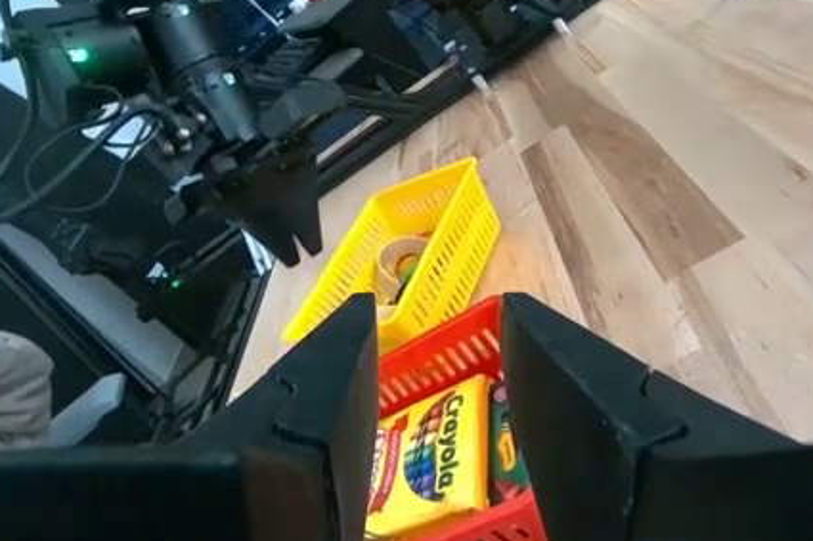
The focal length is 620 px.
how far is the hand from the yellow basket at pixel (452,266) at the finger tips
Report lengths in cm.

28.8 centimetres

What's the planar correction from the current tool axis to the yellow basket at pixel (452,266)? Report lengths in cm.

2.6 centimetres to the right, 11.6 centimetres down

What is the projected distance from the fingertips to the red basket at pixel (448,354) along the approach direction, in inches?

6.7 inches

